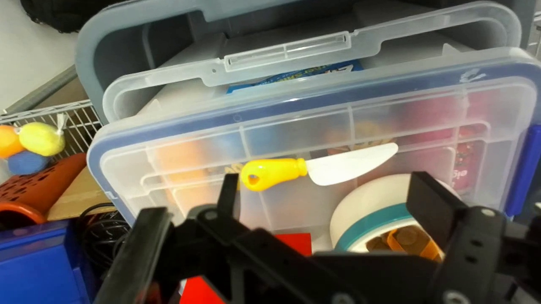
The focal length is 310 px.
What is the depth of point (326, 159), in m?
0.260
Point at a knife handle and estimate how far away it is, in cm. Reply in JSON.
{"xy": [265, 172], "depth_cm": 25.7}
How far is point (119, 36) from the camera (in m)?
0.322
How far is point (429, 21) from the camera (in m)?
0.255
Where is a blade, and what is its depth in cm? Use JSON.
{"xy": [333, 169], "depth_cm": 26.2}
